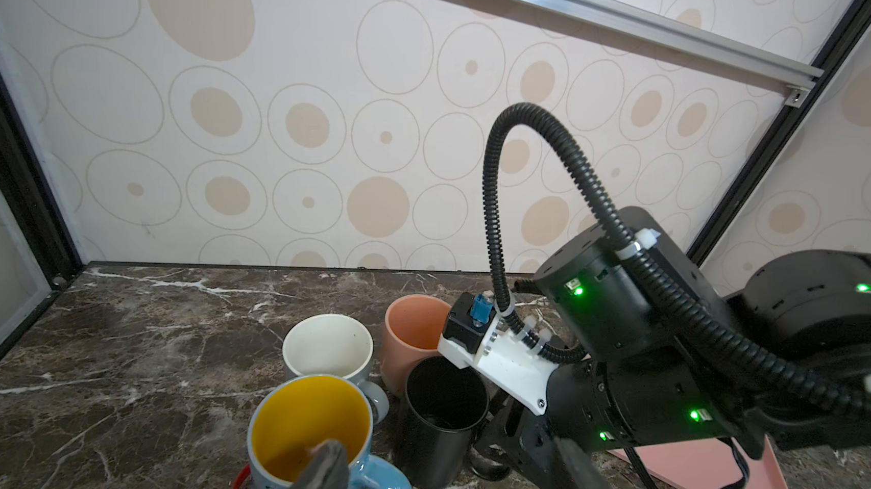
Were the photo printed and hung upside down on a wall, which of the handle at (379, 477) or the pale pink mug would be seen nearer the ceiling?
The handle
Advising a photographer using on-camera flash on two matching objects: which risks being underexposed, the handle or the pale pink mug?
The pale pink mug
